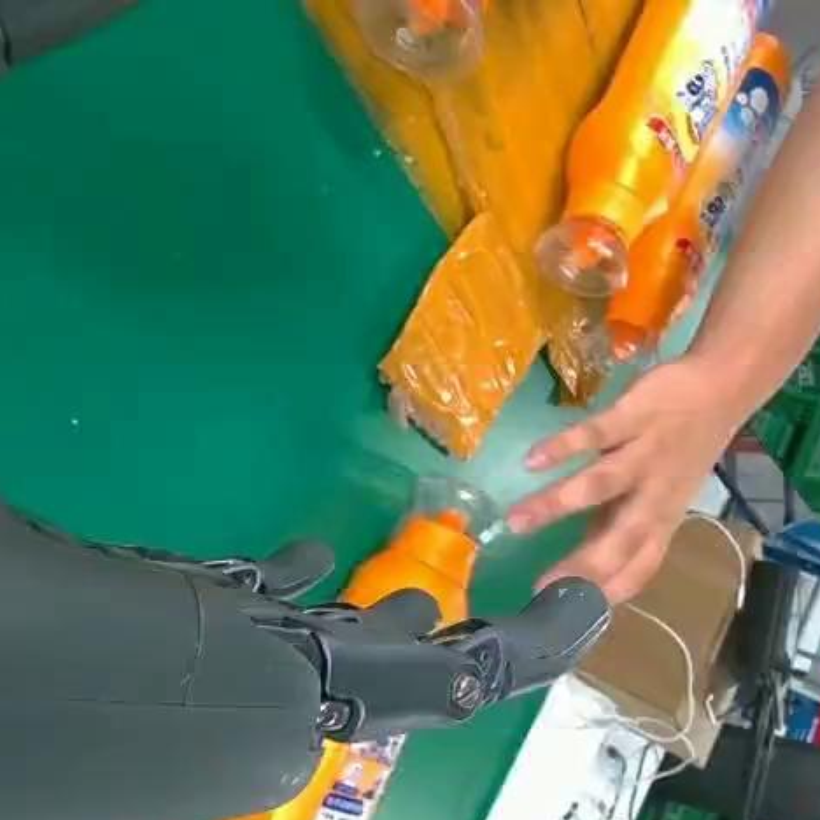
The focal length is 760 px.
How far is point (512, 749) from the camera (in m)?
0.737
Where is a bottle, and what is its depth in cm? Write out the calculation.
Location: (677, 244)
Edge pixels: (615, 356), (786, 51)
Apparent size = √((786 - 615)² + (356 - 51)²) = 350 px
Real size ≈ 28.1 cm
Depth = focal length × real size / apparent size = 760 × 28.1 / 350 = 61.0 cm
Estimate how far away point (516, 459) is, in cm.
59.9
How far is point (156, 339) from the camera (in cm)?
33.7
